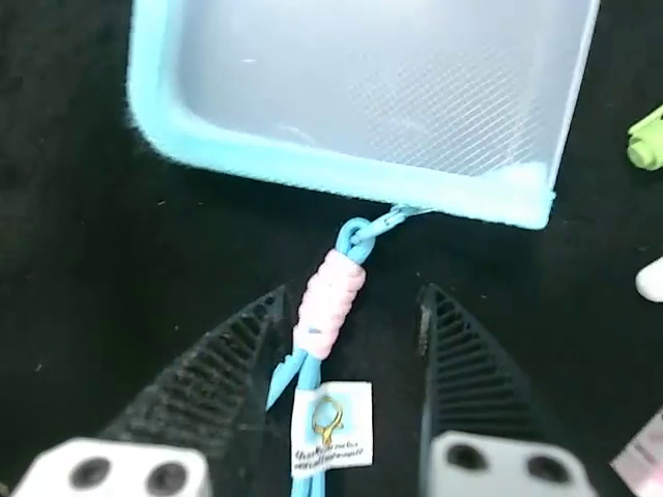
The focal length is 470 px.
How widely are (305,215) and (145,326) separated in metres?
0.066

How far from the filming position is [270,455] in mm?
159

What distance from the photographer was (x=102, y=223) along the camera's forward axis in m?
0.154

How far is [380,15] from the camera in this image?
0.141 m

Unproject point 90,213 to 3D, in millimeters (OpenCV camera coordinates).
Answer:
(-82, -11, 154)

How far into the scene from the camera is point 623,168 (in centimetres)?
14.7

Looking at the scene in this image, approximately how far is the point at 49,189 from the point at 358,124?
104 mm

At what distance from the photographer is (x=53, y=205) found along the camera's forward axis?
15.5 cm

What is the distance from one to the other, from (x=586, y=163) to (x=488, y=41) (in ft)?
0.159

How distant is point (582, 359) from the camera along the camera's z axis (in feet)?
0.505

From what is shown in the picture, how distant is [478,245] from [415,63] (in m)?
0.060

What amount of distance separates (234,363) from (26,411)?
111mm

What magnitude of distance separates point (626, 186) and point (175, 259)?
0.479 feet

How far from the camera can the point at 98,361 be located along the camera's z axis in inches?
6.33

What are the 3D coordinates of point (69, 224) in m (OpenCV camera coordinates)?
(-0.089, -0.008, 0.155)

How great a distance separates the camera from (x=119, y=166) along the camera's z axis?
5.93 inches

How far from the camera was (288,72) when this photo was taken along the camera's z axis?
0.470 ft

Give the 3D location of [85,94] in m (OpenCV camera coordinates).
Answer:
(-0.081, -0.049, 0.150)
